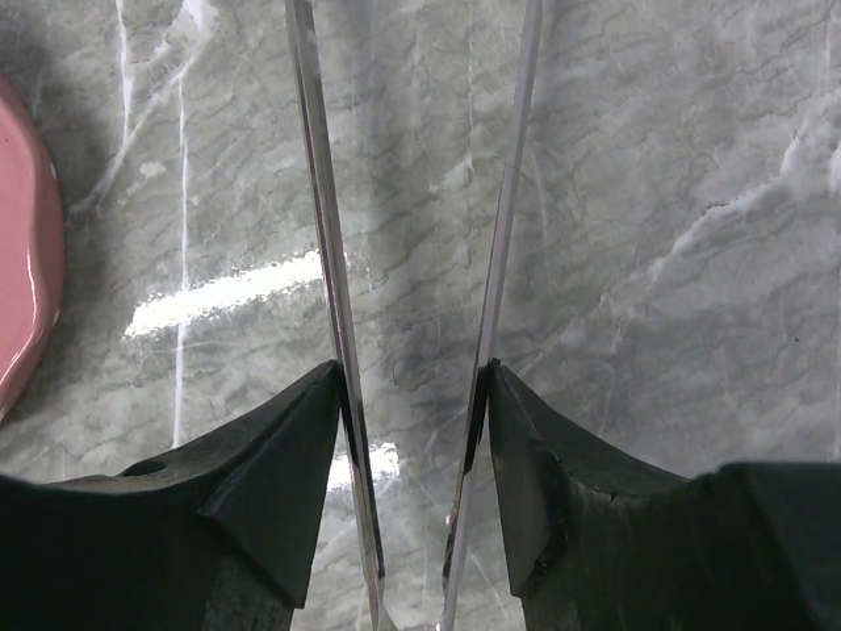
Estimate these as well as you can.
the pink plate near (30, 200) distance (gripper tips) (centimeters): 12.9
